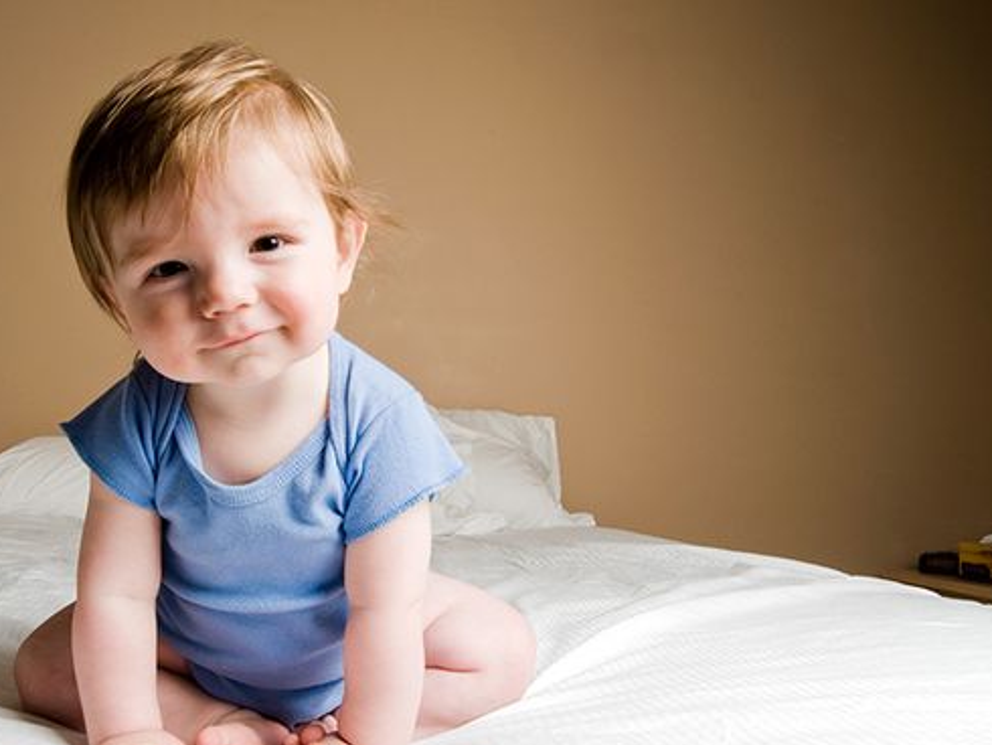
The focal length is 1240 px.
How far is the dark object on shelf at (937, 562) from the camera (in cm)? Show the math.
Endpoints: (917, 563), (959, 563)
Real span ≈ 11.2 cm
Span in the image = 959 - 917 = 42 px
Depth = focal length · real span / span in the image = 1240 · 11.2 / 42 = 330.7 cm
